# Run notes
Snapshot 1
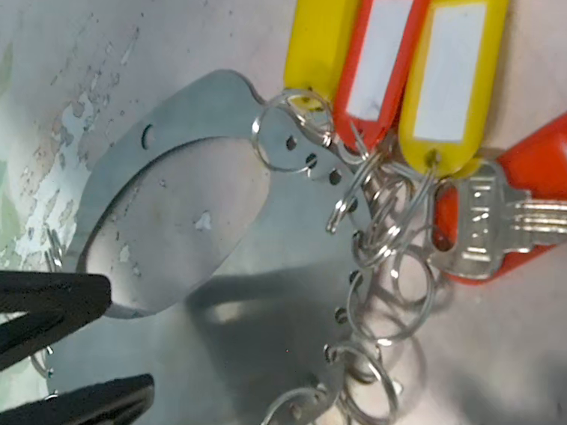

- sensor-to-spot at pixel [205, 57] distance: 182 mm
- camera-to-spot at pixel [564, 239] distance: 97 mm
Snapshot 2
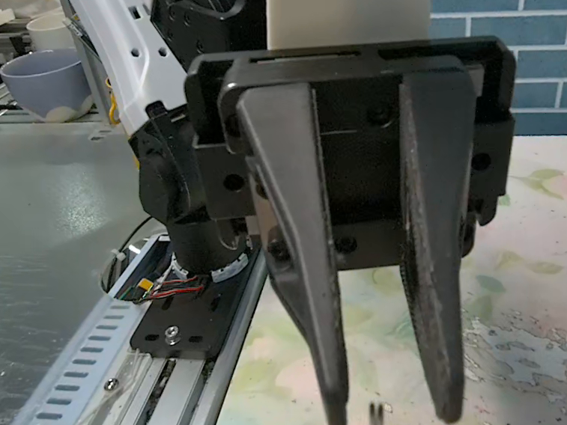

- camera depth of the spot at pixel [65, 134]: 771 mm
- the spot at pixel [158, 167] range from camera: 380 mm
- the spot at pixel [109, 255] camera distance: 525 mm
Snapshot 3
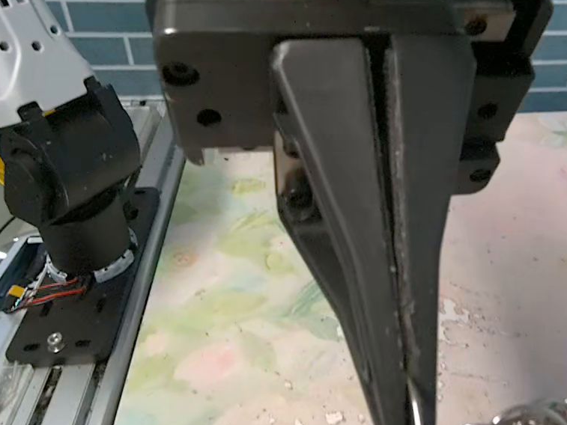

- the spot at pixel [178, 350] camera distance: 406 mm
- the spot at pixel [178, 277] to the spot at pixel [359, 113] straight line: 382 mm
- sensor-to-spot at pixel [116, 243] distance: 455 mm
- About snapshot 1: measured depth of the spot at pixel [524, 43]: 105 mm
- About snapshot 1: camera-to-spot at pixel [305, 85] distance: 144 mm
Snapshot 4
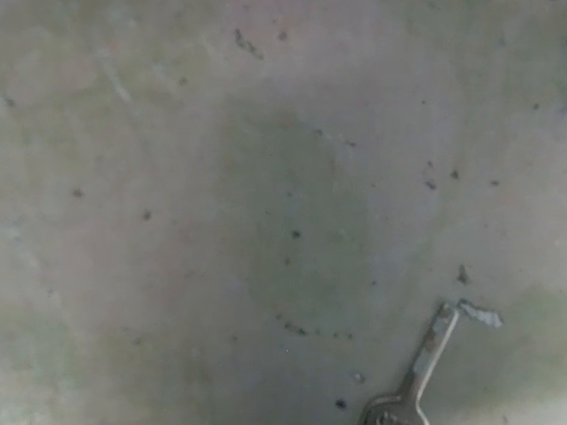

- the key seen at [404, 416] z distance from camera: 104 mm
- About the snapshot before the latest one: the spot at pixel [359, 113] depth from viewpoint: 107 mm
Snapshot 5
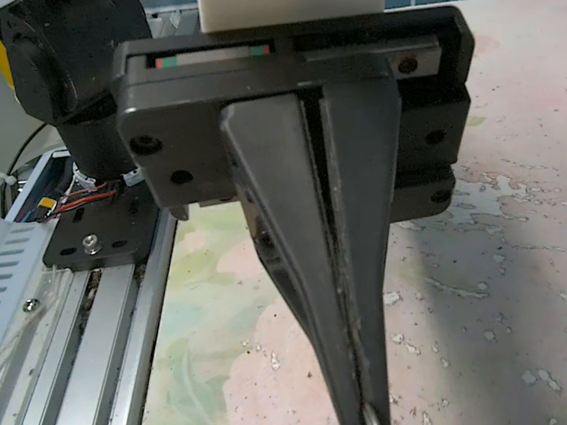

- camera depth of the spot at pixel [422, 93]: 151 mm
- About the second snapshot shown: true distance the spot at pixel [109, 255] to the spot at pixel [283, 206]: 437 mm
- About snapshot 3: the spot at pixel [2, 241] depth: 519 mm
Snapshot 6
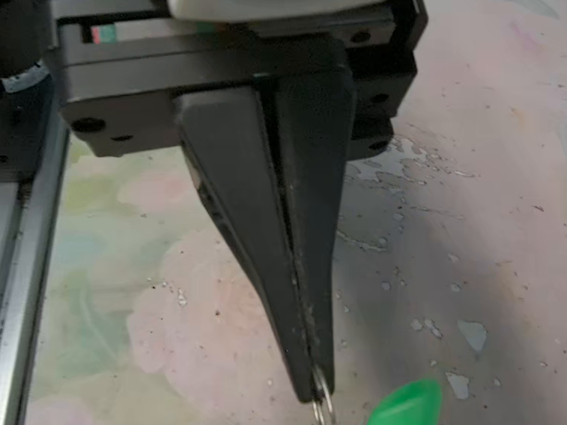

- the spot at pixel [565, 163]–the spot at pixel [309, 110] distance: 376 mm
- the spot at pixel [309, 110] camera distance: 131 mm
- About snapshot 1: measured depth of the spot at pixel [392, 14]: 124 mm
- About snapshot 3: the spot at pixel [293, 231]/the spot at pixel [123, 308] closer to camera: the spot at pixel [293, 231]
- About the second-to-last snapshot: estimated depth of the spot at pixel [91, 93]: 361 mm
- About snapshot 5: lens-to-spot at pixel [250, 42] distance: 141 mm
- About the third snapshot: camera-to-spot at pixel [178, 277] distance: 467 mm
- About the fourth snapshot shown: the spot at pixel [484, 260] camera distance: 99 mm
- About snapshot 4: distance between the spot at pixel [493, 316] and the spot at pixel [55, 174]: 85 mm
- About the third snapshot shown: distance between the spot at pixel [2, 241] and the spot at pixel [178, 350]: 222 mm
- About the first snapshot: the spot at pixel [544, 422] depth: 99 mm
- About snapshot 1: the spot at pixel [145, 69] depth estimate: 207 mm
